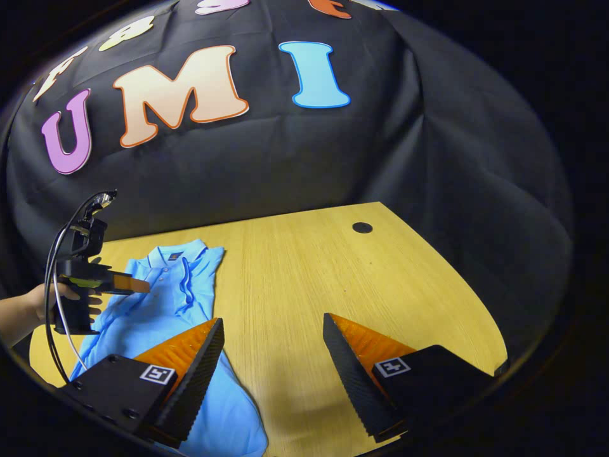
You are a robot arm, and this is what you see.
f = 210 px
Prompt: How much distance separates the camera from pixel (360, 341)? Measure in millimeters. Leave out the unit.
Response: 102

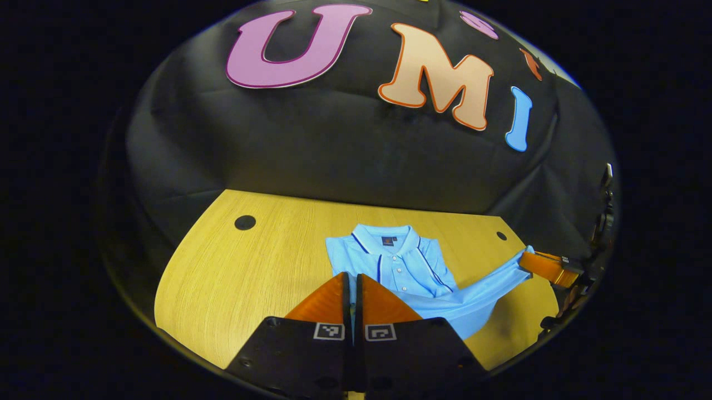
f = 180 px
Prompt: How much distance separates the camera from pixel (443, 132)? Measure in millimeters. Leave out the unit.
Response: 348

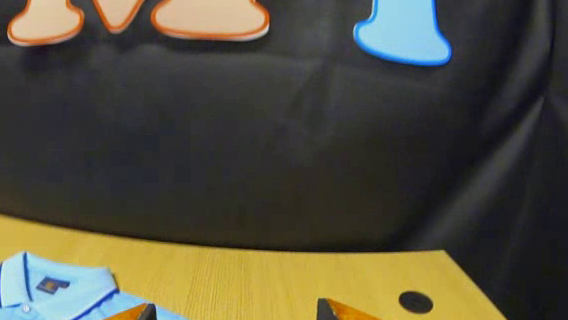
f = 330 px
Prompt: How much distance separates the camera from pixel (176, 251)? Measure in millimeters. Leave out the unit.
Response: 430

